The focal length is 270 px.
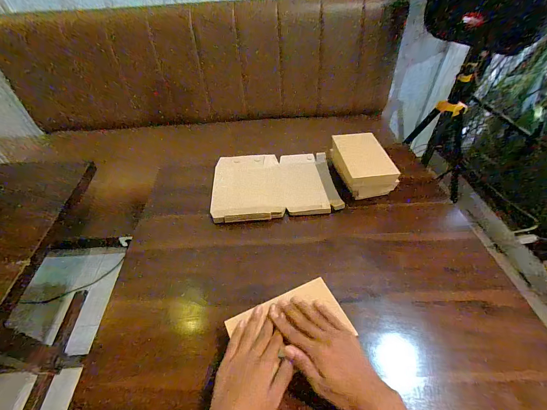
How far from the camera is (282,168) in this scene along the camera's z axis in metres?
0.77

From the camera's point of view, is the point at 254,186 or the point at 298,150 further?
the point at 298,150

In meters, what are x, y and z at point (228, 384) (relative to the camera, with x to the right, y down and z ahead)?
(-0.058, 0.235, 0.350)

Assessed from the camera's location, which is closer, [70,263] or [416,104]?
[70,263]

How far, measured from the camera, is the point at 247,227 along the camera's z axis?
635mm

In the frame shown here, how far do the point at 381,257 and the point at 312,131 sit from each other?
0.45 m

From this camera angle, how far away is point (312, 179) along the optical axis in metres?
0.72

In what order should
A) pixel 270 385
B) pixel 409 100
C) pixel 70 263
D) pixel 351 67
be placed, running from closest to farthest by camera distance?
1. pixel 270 385
2. pixel 70 263
3. pixel 351 67
4. pixel 409 100

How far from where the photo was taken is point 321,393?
1.153ft

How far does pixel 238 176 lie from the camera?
2.452 feet

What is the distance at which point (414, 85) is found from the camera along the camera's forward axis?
1.59 metres

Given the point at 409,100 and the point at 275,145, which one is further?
the point at 409,100

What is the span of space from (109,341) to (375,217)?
1.888 feet

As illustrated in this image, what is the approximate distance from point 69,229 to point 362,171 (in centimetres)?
76.7

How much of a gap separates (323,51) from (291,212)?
19.01 inches

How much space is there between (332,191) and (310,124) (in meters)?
0.27

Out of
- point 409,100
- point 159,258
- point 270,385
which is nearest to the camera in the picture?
point 270,385

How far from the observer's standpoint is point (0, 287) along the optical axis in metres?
0.56

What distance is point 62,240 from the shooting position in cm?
67.8

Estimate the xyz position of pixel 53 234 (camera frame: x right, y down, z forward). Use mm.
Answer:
(-535, 72, 649)

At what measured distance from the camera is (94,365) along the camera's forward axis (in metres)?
0.44

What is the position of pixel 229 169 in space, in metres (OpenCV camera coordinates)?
(-0.125, -0.103, 0.767)

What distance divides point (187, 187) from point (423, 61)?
4.946 ft
